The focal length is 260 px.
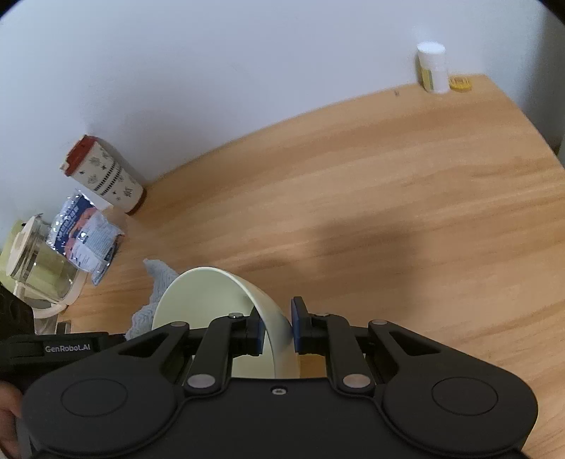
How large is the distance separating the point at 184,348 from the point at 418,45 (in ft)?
1.273

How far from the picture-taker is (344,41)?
255 millimetres

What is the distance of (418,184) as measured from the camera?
9.06 inches

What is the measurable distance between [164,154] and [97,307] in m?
0.313

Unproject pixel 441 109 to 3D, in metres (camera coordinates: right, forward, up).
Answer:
(0.200, 0.254, 0.173)

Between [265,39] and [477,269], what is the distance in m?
0.347

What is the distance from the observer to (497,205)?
182mm

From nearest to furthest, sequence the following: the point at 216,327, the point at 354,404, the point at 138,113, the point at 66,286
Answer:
the point at 354,404 → the point at 216,327 → the point at 138,113 → the point at 66,286

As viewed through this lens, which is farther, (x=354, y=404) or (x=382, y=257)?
(x=382, y=257)

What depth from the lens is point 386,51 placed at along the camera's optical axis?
259 mm

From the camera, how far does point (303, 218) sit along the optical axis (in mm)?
275

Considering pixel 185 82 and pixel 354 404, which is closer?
pixel 354 404

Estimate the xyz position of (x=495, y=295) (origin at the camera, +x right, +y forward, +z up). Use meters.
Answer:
(0.168, 0.156, -0.038)

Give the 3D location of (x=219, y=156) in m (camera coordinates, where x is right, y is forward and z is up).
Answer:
(-0.104, 0.411, 0.152)

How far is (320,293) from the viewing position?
0.749 ft

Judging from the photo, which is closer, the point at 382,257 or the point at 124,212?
the point at 382,257

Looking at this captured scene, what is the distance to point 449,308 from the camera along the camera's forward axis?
0.172 m

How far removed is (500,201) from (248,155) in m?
0.330

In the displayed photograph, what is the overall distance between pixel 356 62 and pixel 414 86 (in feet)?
0.304

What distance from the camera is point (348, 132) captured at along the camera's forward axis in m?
0.304

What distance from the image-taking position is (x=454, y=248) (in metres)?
0.189

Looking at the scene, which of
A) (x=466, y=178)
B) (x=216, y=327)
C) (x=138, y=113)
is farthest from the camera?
(x=138, y=113)

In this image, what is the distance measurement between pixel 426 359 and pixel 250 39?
36.8 centimetres
